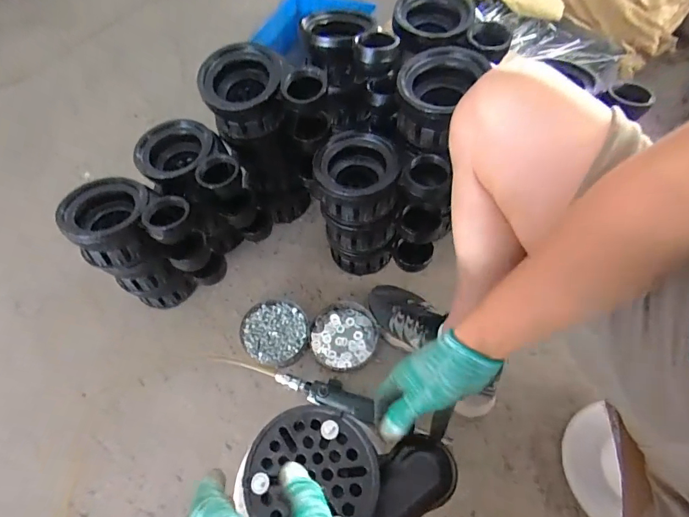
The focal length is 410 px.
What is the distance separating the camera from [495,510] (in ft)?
2.141

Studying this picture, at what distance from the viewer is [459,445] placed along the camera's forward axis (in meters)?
0.707

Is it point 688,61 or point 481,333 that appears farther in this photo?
point 688,61

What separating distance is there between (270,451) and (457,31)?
72.1 centimetres

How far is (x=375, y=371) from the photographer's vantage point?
2.517 ft

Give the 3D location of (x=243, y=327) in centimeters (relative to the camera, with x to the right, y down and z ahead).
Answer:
(-19.9, 13.6, 80.0)

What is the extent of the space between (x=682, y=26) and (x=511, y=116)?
1.020m

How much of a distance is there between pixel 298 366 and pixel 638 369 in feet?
1.757

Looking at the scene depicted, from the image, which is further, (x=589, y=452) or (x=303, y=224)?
(x=303, y=224)

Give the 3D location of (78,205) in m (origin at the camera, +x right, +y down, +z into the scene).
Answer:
(-0.434, -0.087, 0.649)

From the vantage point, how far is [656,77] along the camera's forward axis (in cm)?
113.1

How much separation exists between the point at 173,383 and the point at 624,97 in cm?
94.6

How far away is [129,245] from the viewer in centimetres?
66.4

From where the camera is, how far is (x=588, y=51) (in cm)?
115.1

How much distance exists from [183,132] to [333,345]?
495mm

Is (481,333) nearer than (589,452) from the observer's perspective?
Yes

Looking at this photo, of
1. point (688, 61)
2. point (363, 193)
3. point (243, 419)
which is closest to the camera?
point (363, 193)

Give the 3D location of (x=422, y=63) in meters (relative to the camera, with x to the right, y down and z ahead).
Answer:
(0.124, -0.317, 0.678)

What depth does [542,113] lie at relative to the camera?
17.53 inches

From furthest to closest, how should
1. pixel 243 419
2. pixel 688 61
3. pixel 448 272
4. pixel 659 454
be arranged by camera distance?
pixel 688 61
pixel 448 272
pixel 243 419
pixel 659 454

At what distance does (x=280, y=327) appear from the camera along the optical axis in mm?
808

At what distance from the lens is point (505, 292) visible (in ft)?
1.320

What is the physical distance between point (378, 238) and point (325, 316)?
191 mm
